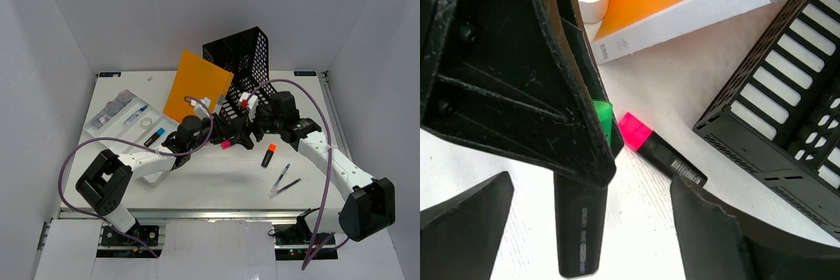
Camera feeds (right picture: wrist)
Tell me the along-axis distance from the gripper's tips to the pink highlighter at [658, 153]. Measure in cm. Return JSON.
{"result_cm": 11.5}
Tell me whether the pink highlighter at [658, 153] is left or right of the end effector. Return JSON.
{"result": "right"}
